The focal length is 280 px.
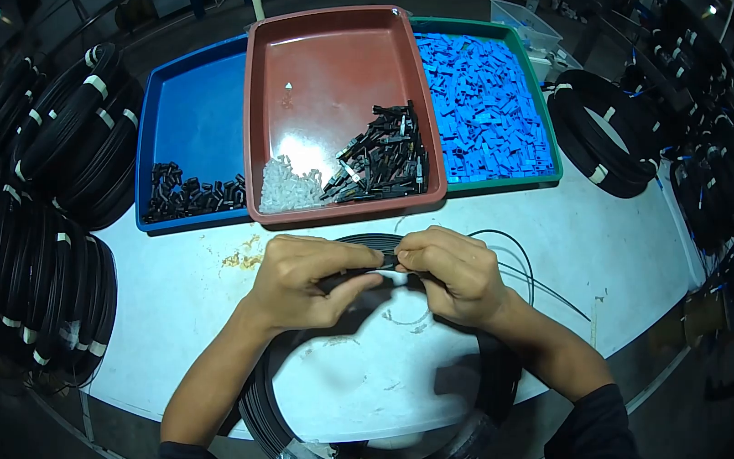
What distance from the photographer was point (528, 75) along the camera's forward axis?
0.393 meters

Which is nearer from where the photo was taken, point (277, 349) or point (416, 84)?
point (277, 349)

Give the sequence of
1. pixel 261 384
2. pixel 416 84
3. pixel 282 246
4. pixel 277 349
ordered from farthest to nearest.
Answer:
1. pixel 416 84
2. pixel 277 349
3. pixel 261 384
4. pixel 282 246

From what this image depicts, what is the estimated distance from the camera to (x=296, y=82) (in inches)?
15.80

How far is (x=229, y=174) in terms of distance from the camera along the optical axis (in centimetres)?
39.0

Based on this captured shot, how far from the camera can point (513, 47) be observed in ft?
1.323

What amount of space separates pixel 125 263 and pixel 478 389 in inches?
22.74

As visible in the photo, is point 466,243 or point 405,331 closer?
point 466,243

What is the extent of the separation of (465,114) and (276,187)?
0.308 m

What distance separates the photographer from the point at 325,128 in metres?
0.400

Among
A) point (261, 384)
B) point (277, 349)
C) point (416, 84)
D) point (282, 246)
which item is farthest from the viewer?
point (416, 84)

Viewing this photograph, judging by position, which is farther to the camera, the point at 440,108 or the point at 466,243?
the point at 440,108

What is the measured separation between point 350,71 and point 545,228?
0.400 m

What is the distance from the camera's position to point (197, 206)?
37.1cm

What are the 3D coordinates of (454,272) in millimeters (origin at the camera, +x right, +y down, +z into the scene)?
(66, 32, 202)

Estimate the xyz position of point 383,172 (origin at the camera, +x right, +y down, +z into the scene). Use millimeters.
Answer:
(24, -81, 395)

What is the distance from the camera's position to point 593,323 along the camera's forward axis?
30.1 cm

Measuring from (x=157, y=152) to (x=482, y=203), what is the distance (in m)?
0.562

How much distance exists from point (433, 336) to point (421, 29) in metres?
0.502

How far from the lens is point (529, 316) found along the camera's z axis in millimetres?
239

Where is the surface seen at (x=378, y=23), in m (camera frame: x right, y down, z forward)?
(0.021, -0.358, 0.394)

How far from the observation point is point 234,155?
15.52 inches

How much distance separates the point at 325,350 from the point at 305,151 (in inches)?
10.95
